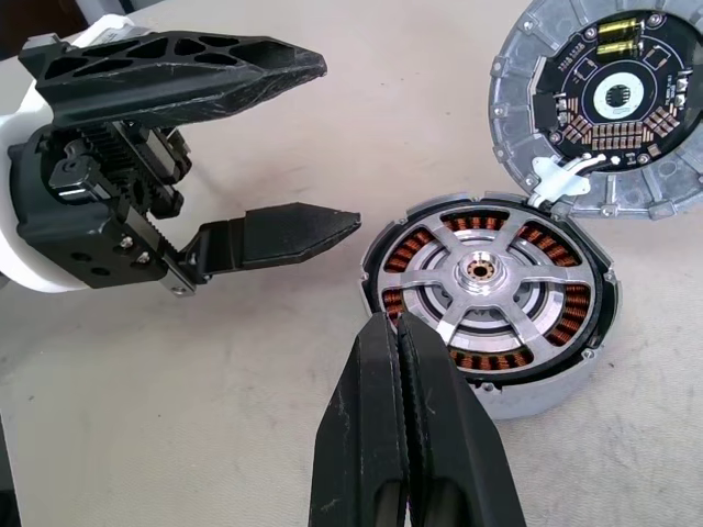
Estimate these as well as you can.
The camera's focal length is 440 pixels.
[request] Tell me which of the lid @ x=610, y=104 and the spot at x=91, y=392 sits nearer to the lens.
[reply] the lid @ x=610, y=104
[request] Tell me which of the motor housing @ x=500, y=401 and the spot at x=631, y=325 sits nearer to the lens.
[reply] the motor housing @ x=500, y=401
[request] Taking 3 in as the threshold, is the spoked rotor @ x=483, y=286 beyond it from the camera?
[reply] yes
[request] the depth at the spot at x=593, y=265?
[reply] 0.154 m
